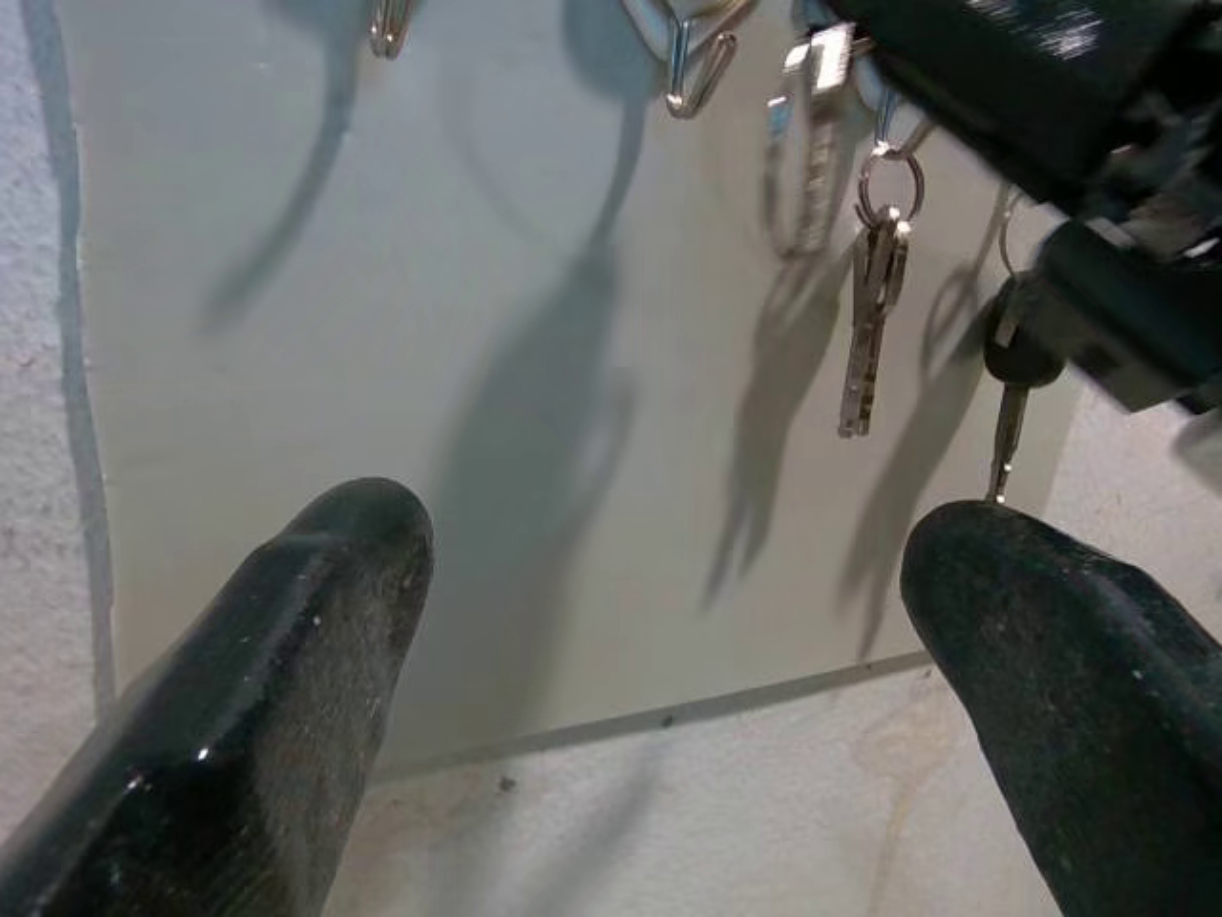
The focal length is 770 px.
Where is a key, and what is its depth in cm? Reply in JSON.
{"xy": [881, 249], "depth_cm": 20.2}
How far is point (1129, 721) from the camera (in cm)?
6.4
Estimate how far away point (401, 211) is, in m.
0.163
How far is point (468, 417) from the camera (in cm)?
18.4
